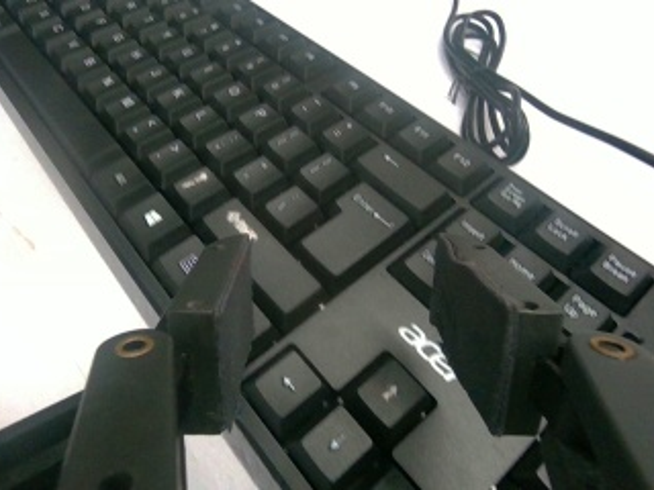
Along the viewing direction, how far away is the spot at pixel (616,213)? Answer: 7.2 inches
closest to cam between the keyboard near (281,174) and the spot at pixel (313,305)? Answer: the spot at pixel (313,305)
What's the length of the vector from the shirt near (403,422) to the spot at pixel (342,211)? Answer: I can't spot any shirt.
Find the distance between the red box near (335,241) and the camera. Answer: The camera can't see the red box from here.
